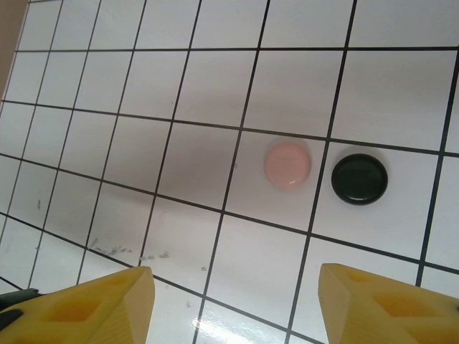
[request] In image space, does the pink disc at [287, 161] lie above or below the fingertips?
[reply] Above.
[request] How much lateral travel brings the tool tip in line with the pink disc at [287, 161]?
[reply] 0.057 m right.
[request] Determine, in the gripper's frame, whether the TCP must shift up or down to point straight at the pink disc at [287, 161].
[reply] Down.
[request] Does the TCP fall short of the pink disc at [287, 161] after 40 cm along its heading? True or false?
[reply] false
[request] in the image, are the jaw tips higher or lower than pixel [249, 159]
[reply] Lower.
